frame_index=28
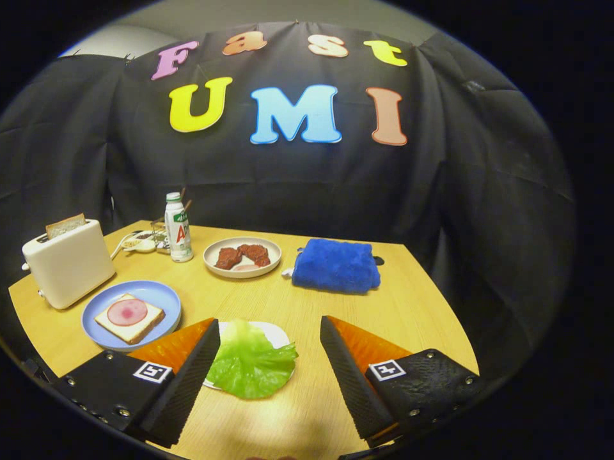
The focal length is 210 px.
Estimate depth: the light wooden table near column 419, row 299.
Roughly 40.9 cm
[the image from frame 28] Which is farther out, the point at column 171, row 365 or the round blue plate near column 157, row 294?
The round blue plate near column 157, row 294
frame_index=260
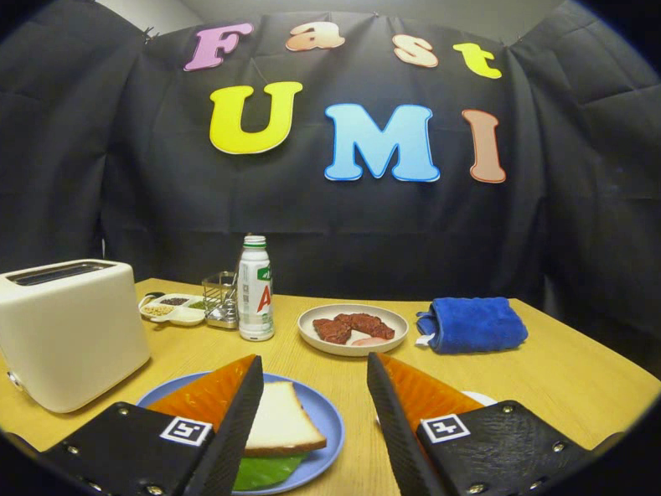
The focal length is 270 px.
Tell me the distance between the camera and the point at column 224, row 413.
Roughly 7.8 cm
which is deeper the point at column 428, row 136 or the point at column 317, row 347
The point at column 428, row 136
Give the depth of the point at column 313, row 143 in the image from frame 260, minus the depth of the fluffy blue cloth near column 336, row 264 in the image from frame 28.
34.2 cm
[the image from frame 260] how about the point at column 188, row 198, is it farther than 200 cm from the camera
No
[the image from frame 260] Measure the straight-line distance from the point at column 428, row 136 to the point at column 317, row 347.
Roughly 76.0 cm
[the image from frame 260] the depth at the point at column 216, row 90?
Roughly 72.9 cm
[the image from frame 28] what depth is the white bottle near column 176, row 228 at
Roughly 43.8 cm
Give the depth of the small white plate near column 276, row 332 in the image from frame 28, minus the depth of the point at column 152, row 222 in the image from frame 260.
-46.9 cm
